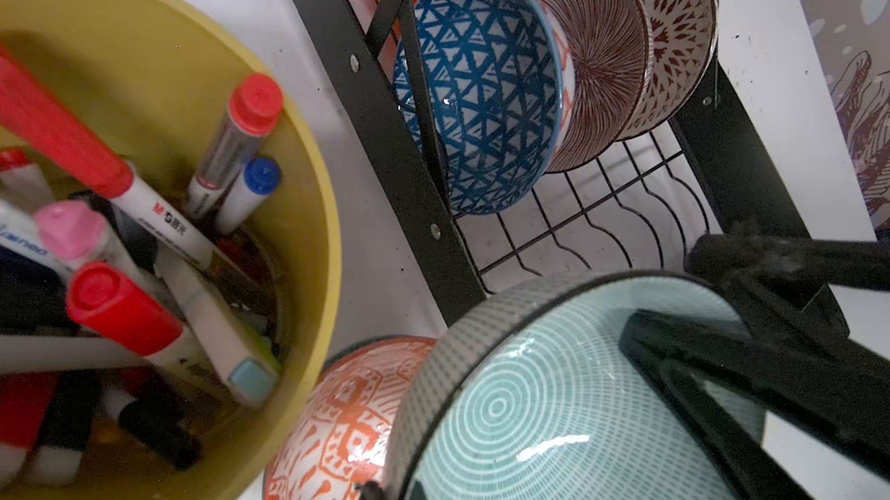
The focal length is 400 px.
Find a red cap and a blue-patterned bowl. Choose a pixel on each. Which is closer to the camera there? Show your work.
Red cap: at (112, 306), depth ≈ 8.4 cm
Blue-patterned bowl: at (492, 61), depth ≈ 21.2 cm
Compare the depths: 8.4 < 21.2
Answer: red cap
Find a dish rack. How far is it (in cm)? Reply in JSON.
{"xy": [687, 181], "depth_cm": 35.8}
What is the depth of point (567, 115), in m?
0.190
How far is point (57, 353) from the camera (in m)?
0.112
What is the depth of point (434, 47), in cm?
22.9
